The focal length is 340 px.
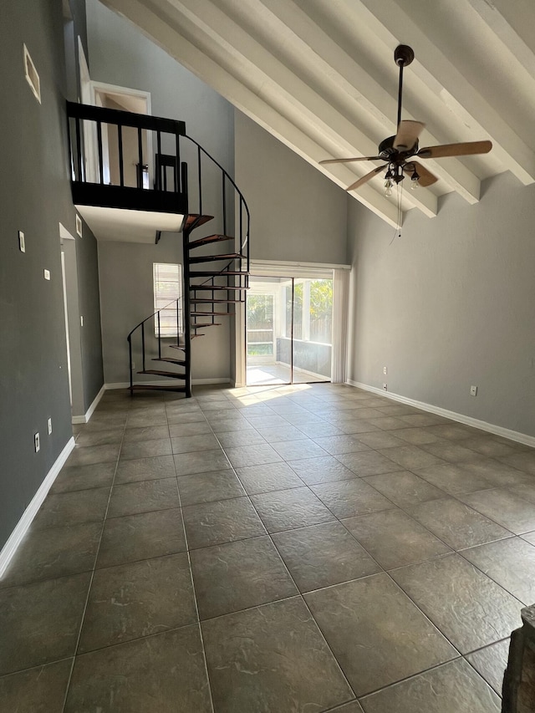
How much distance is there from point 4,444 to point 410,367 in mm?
4910

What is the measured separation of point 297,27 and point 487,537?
4.23 meters

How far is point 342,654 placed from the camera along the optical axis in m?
1.33

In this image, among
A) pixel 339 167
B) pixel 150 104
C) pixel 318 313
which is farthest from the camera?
pixel 318 313

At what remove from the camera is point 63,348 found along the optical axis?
3.26 metres

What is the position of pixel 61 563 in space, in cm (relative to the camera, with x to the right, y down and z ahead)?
(-109, 109, 181)

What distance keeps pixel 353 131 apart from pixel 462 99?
1.31 m

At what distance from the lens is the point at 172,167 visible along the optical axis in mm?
5863

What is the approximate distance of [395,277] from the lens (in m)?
5.44

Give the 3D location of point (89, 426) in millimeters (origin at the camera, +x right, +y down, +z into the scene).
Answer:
(-2095, 828, 4055)

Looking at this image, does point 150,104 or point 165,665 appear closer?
point 165,665

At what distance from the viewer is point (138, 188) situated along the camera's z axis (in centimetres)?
418

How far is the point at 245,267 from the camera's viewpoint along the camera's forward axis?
5977mm

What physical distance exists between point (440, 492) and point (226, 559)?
1678mm

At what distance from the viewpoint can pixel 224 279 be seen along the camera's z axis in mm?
6422

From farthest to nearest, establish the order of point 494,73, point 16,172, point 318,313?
1. point 318,313
2. point 494,73
3. point 16,172

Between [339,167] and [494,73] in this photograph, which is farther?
[339,167]

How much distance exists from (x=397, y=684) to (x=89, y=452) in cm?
300

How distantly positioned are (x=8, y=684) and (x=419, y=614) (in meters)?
1.60

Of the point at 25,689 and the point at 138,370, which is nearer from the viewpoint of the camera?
the point at 25,689

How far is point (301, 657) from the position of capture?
1.31 m

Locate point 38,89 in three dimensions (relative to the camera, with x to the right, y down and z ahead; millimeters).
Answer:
(-1748, -2032, 2619)

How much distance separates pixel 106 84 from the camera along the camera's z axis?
5531mm
